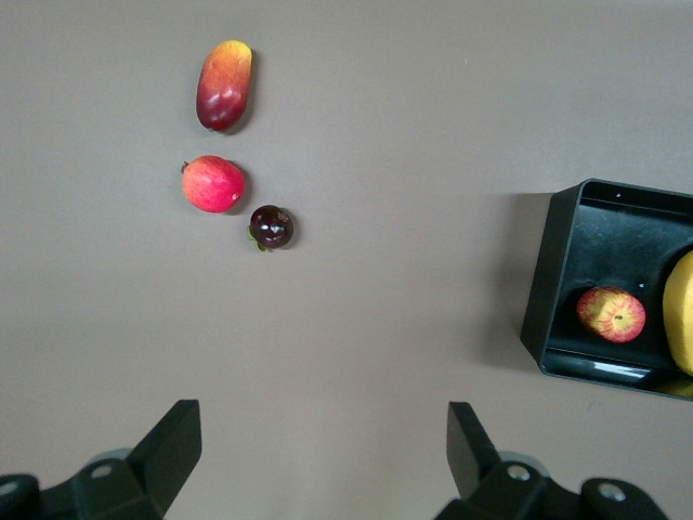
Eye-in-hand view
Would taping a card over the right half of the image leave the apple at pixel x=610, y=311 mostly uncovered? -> No.
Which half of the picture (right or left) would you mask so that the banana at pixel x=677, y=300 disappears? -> Right.
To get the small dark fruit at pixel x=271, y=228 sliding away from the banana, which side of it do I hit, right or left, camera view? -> Right.
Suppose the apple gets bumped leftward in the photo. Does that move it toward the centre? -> Yes.
